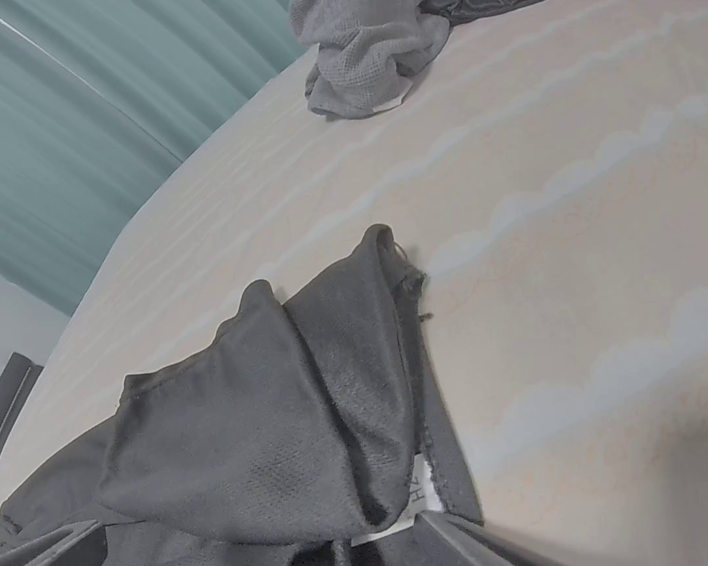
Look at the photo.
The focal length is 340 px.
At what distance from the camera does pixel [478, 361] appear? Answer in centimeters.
11.1 centimeters

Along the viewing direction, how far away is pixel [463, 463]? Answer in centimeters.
9.1 centimeters

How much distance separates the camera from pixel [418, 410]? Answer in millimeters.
106 millimeters

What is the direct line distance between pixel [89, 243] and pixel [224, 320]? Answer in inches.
80.2 inches

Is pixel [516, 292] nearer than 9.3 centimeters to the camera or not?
nope

